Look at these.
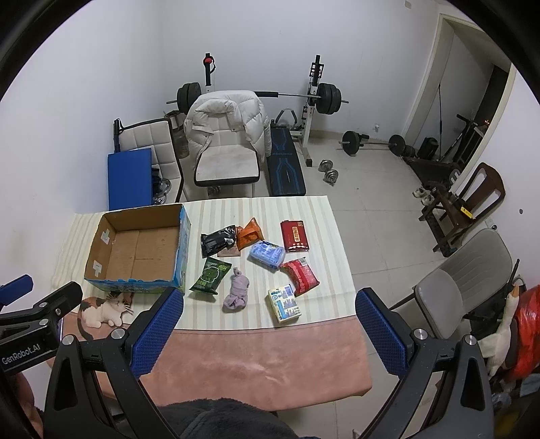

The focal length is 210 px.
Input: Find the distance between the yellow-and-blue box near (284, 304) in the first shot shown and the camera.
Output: 51 cm
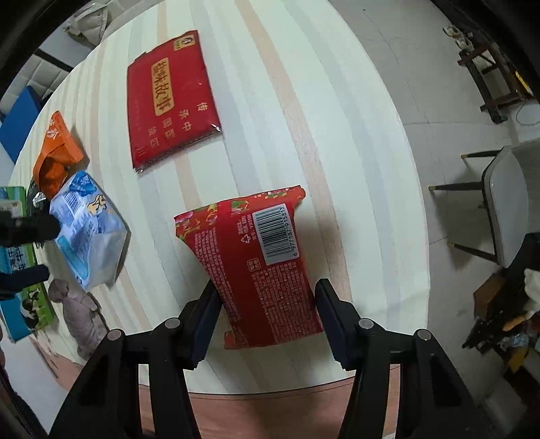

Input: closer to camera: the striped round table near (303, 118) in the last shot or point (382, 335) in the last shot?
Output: point (382, 335) in the last shot
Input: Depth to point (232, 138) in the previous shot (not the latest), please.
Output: 140 cm
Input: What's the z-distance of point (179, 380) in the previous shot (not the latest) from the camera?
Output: 40 cm
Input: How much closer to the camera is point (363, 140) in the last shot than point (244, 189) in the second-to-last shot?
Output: 162 cm
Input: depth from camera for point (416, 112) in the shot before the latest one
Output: 183 cm
